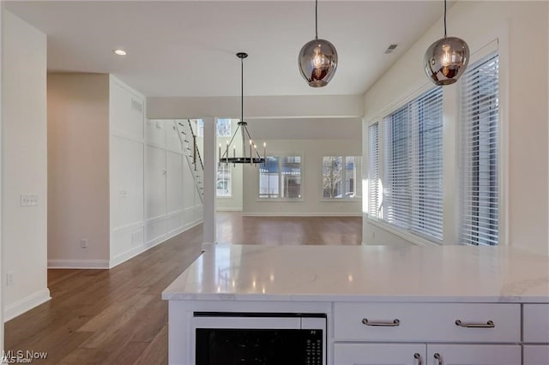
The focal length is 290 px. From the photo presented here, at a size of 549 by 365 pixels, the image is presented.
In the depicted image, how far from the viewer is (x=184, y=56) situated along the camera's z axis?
3859 millimetres

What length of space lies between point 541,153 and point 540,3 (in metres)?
0.91

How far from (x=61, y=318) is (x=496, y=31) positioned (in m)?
4.48

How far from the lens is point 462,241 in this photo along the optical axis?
2.68m

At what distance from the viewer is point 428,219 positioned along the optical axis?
337 centimetres

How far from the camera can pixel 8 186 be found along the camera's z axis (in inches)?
111

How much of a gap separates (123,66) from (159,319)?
342 cm

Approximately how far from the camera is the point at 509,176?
2.04 m

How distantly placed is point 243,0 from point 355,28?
123 centimetres

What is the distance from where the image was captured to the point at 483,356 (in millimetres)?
1119

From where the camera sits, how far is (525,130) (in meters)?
1.91

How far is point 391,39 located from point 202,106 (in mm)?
3659

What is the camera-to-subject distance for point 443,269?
1.42m

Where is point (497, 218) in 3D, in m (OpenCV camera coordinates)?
(1.68, 0.28, 2.23)

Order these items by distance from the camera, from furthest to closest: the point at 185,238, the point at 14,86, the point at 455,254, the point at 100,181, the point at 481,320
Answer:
the point at 185,238, the point at 100,181, the point at 14,86, the point at 455,254, the point at 481,320

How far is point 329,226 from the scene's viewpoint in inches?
347

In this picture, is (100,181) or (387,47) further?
(100,181)

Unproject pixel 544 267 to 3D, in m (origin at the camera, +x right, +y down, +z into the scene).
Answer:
(1.33, 0.42, 1.45)

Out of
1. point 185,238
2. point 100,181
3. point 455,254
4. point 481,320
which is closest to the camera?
point 481,320

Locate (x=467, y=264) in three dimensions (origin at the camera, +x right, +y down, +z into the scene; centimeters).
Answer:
(99, 42, 151)

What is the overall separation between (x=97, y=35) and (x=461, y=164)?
3.99 m

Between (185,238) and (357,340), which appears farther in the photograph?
(185,238)

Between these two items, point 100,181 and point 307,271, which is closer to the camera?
point 307,271
